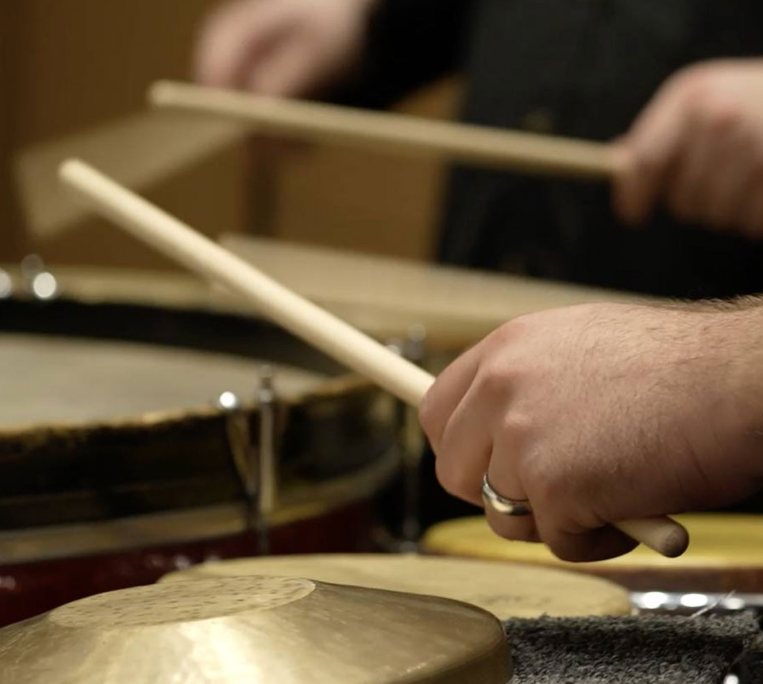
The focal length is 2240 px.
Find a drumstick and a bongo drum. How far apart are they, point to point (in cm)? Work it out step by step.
Drumstick: at (293, 310), depth ≈ 102.8 cm
Bongo drum: at (442, 580), depth ≈ 95.6 cm
Offset across the image ≈ 13.4 cm
Depth offset = 102.8 - 95.6 = 7.2 cm
Straight-line distance = √(offset across the image² + depth offset²) = √(13.4² + 7.2²) = 15.2 cm
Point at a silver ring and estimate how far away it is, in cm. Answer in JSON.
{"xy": [503, 502], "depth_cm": 90.3}
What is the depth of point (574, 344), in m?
0.884
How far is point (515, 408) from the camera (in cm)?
88.4
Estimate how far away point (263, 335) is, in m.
1.410
